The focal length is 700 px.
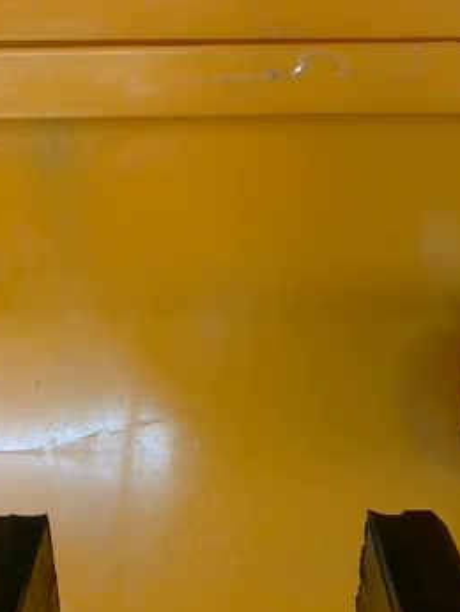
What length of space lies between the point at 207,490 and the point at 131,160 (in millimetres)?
131

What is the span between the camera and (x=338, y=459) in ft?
0.883

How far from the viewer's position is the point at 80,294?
9.24 inches

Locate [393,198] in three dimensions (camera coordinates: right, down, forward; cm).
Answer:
(5.3, -3.5, 22.3)

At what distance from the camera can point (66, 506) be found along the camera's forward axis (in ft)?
0.903

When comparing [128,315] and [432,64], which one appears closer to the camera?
[432,64]

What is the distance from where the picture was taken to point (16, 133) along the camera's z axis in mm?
209

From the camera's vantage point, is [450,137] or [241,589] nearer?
[450,137]

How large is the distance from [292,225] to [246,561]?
143 millimetres

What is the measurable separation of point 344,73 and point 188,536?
0.202m

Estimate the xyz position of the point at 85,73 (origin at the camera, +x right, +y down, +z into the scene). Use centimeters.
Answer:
(-3.0, -4.7, 13.7)

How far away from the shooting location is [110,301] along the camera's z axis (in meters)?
0.236

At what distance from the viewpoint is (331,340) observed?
0.807ft

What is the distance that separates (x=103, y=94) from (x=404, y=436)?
18.0cm

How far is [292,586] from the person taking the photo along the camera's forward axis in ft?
0.977

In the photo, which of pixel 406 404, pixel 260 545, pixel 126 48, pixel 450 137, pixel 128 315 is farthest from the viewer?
pixel 260 545

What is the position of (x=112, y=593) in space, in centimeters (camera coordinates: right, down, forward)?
(-4.8, 11.5, 29.7)

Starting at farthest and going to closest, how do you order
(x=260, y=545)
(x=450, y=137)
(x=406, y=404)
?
(x=260, y=545) → (x=406, y=404) → (x=450, y=137)

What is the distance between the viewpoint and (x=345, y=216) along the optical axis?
225 millimetres

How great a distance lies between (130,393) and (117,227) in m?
0.063

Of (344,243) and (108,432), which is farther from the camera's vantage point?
(108,432)

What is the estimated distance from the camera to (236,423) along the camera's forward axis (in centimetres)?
26.0

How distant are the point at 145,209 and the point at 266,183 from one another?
4.0cm
